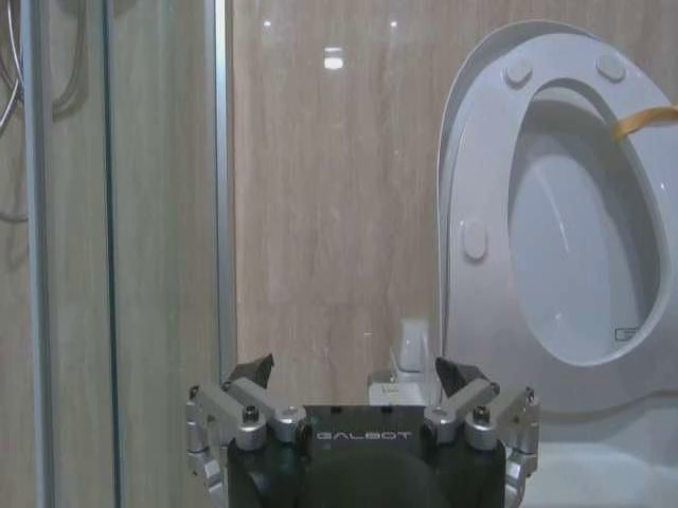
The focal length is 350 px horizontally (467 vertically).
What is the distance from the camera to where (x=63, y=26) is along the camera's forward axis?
37.0cm

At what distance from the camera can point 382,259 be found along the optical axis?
781 mm

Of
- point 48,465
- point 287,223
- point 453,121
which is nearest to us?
point 48,465

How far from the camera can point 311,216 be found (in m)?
0.78

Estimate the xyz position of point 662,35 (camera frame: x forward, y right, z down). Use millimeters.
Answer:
(778, 732, -393)

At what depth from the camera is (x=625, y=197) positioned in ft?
1.64

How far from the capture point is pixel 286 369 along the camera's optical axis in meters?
0.77

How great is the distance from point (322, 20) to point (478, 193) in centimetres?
54.0

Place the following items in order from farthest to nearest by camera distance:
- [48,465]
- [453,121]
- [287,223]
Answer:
1. [287,223]
2. [453,121]
3. [48,465]

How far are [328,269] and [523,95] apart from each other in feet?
1.49

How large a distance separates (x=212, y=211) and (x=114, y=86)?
32.8 centimetres

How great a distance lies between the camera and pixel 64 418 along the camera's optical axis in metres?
0.38

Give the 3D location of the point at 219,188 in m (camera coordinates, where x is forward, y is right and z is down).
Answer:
(0.751, -0.268, -0.123)

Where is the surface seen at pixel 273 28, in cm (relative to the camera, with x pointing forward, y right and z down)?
(79.2, -15.9, -41.1)

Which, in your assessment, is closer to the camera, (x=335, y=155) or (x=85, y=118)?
(x=85, y=118)

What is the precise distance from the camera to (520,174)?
531mm

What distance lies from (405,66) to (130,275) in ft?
2.14

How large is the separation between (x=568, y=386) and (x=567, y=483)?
10.3 cm

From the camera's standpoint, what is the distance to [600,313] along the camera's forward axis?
0.50 metres

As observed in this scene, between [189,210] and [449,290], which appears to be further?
[189,210]

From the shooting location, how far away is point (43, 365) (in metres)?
0.36

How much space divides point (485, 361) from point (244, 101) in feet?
2.15

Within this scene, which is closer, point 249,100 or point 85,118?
point 85,118
